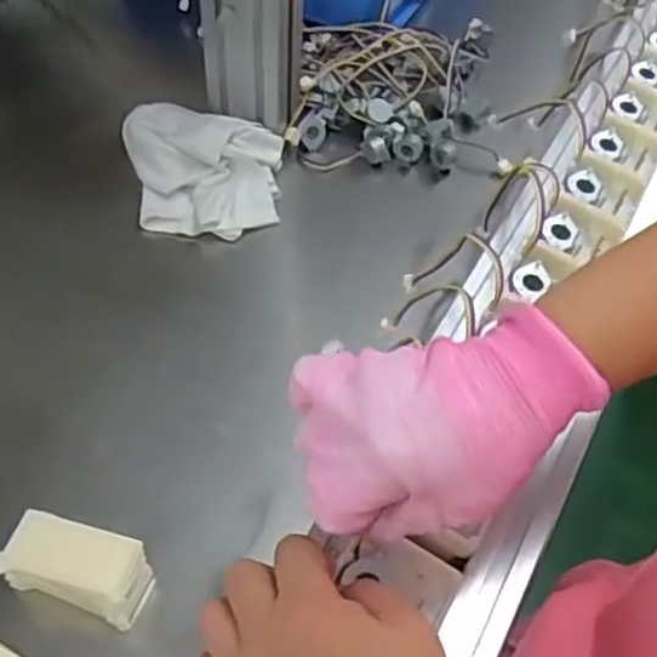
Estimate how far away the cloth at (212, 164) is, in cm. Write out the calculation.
Endpoints: (122, 140), (283, 140)
Actual span ≈ 14.5 cm
Span in the image = 283 - 122 = 161 px
Focal length ≈ 780 px
Depth = focal length * actual span / span in the image = 780 * 14.5 / 161 = 70.2 cm
